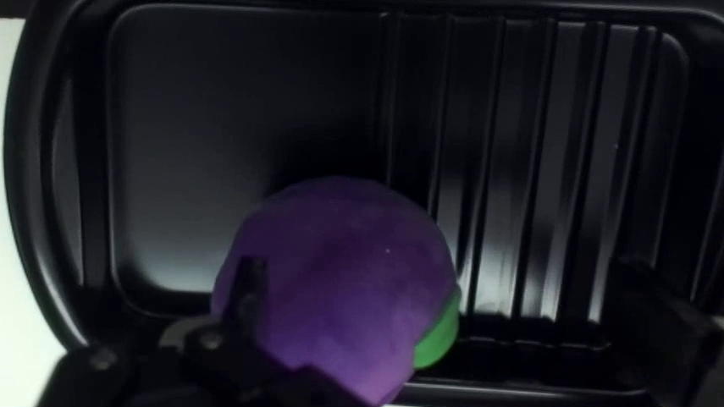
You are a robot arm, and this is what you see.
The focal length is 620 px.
The depth at the spot at (209, 51) is 22 cm.
The depth at the spot at (195, 264) is 24 cm.
From the lens, the spot at (656, 263) is about 24 cm away.
The depth at the spot at (68, 51) is 20 cm.
The image puts the spot at (57, 279) at a depth of 21 cm.
Along the camera's viewing axis, the spot at (308, 287) is 17 cm out.
A string stretched from the spot at (248, 13) to the spot at (209, 51) would measure 2 cm.
